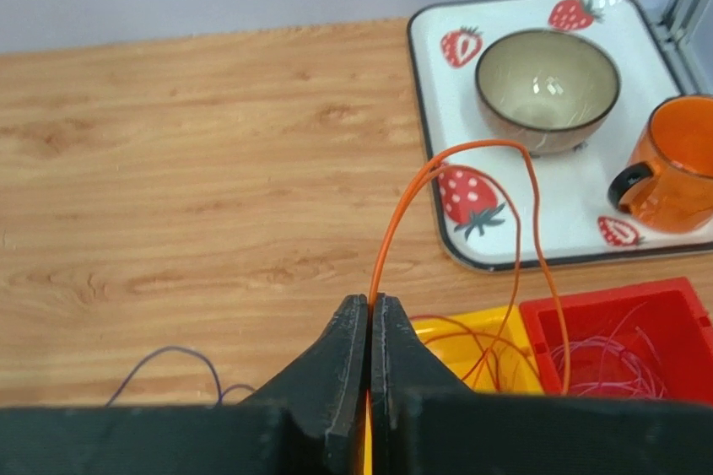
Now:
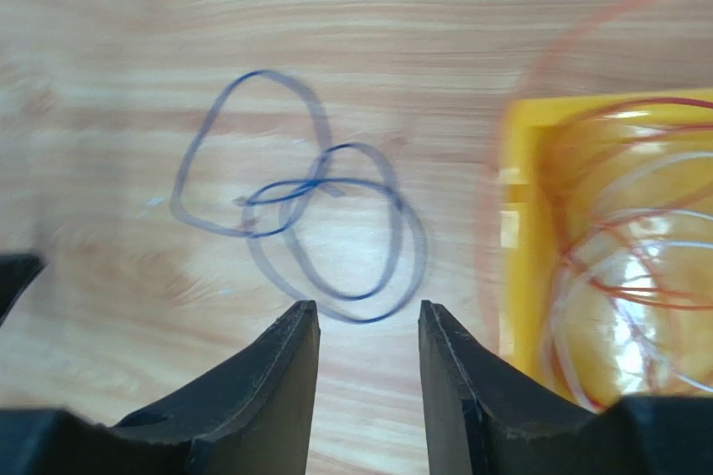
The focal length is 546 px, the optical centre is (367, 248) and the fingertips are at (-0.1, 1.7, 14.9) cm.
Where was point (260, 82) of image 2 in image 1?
[170, 354]
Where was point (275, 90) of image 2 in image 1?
[182, 359]
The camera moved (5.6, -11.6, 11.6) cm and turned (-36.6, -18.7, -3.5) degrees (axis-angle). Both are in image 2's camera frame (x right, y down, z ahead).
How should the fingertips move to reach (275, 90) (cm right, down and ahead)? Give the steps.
Same point in image 1: (182, 359)
Lens distortion: small
Without the rotation = (182, 359) rotated by (36.6, 18.7, 3.5) degrees = (370, -14)
Disparity in y = -14 - 90 = -104 px
Pixels from centre = -14 - 248 = -262 px
Depth = (focal length * move down - pixels from centre * move ahead) / disparity = (546 * (-11.6) - (-262) * 11.6) / (-104) = (-6333.6 - (-3039.2)) / (-104) = -3294.4 / (-104) = 31.7 cm
Right of the camera = (x - centre x) * depth / focal length = (275 - 367) * 31.7 / 546 = -5.3 cm
Down from the camera = (y - centre y) * depth / focal length = (90 - 248) * 31.7 / 546 = -9.2 cm
From the fingertips = (right, down, depth) - fingertips = (-5.3, -9.2, 31.7) - (-0.1, 1.7, 14.9) = (-5.2, -10.9, 16.8) cm
Would the fingertips close on that exact spot? no
